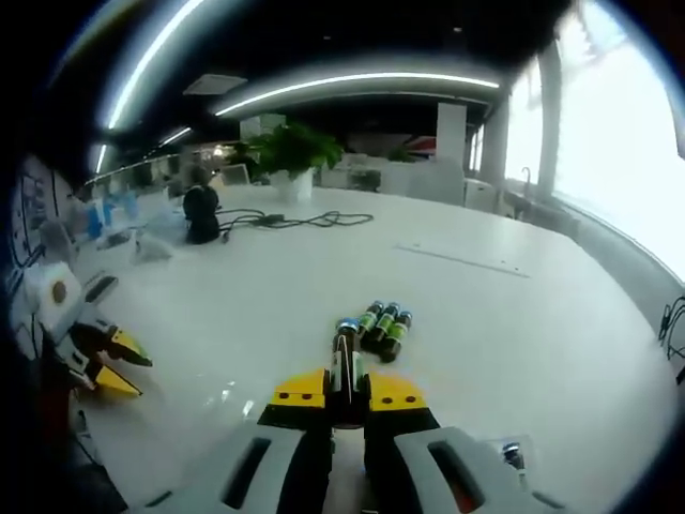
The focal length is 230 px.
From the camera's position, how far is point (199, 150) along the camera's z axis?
13.793ft

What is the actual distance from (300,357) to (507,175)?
3.904 m

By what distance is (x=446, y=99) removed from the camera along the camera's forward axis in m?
3.442

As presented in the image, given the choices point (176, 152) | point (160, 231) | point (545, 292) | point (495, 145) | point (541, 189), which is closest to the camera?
point (545, 292)

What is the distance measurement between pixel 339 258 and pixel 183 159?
6190mm

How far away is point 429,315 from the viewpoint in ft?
0.881

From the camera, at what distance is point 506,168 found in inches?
111.42

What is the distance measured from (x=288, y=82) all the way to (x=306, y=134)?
418.5cm

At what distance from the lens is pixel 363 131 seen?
14.264 feet

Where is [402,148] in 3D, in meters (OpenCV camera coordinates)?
(1.074, -2.438, 4.337)

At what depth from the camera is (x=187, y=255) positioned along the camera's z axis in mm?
403

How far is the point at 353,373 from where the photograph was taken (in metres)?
0.098

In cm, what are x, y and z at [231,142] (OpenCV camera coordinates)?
(-302.5, -295.6, 445.3)

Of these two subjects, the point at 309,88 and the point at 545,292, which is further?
the point at 309,88

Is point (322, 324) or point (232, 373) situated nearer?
point (232, 373)

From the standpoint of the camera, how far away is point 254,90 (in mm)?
3369

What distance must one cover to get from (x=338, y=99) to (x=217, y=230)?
5071 millimetres

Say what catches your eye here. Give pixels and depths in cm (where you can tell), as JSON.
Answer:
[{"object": "small dark bottle", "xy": [346, 350], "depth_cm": 11.1}, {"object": "green-labelled bottles", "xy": [384, 321], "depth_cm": 23.5}, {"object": "potted plant", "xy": [295, 152], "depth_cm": 70.2}, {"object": "black cable", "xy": [310, 221]}]
